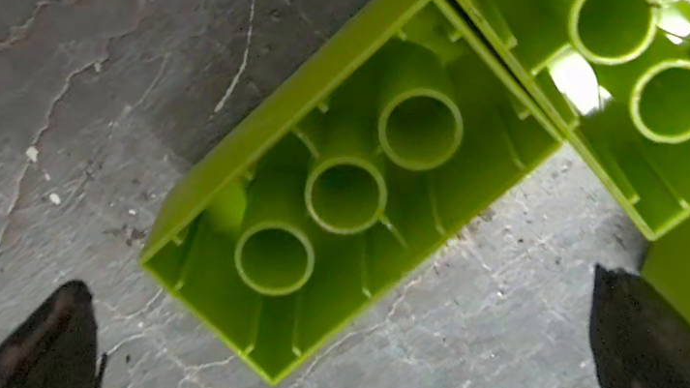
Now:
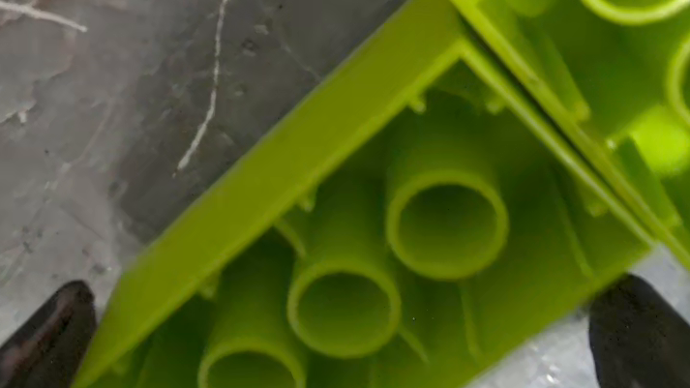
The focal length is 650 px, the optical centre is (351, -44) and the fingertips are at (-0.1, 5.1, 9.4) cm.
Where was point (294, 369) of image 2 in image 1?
[307, 244]
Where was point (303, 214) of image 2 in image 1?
[319, 116]
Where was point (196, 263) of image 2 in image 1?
[239, 158]
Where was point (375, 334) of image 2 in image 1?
[367, 217]
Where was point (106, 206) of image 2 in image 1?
[156, 142]
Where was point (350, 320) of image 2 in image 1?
[349, 208]
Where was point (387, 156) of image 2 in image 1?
[379, 77]
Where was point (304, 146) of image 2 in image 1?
[320, 72]
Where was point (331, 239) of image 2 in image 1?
[336, 144]
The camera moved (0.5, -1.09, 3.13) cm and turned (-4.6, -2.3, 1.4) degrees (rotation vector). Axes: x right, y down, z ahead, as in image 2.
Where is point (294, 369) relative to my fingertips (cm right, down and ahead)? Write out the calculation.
Same point in image 1: (307, 244)
Lens distortion: small
With the camera's turn undone = (307, 244) rotated by (4.6, 2.3, -1.4) degrees = (340, 184)
Disparity in y = 184 − 369 = -185 px
Pixels from centre = 184 − (-44) = 228 px
Depth = (focal length × move down − pixels from centre × move ahead) ÷ disparity = (650 × (-1.09) − 228 × 3.13) ÷ (-185) = (-708.5 − 713.64) ÷ (-185) = -1422.14 ÷ (-185) = 7.7 cm
Right of the camera ≈ -0.7 cm
Down from the camera ≈ 4.6 cm
From the fingertips = (right, down, depth) − fingertips = (-0.7, 4.6, 7.7) − (-0.1, 5.1, 9.4) = (-0.6, -0.5, -1.7) cm
If I closed now, would that point be between the fingertips? maybe
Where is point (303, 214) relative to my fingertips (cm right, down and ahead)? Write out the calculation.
Same point in image 1: (319, 116)
Lens distortion: small
With the camera's turn undone = (319, 116) rotated by (4.6, 2.3, -1.4) degrees = (349, 62)
Disparity in y = 62 − 214 = -152 px
Pixels from centre = 62 − (-44) = 106 px
Depth = (focal length × move down − pixels from centre × move ahead) ÷ disparity = (650 × (-1.09) − 106 × 3.13) ÷ (-152) = (-708.5 − 331.78) ÷ (-152) = -1040.28 ÷ (-152) = 6.8 cm
Right of the camera ≈ -0.5 cm
Down from the camera ≈ 2.5 cm
From the fingertips = (right, down, depth) − fingertips = (-0.5, 2.5, 6.8) − (-0.1, 5.1, 9.4) = (-0.4, -2.6, -2.6) cm
If I closed now, would that point be between the fingertips? no
